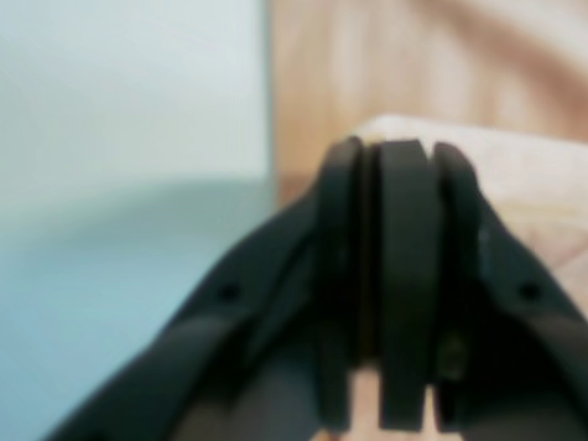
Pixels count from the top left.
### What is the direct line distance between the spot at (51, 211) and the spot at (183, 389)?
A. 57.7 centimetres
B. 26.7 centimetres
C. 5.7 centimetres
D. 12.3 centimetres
D

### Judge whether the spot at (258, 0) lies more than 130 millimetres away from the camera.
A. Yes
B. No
A

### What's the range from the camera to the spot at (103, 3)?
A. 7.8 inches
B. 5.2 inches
A

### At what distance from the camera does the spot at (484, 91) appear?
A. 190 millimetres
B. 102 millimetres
A

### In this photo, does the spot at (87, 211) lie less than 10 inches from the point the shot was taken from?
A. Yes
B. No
A

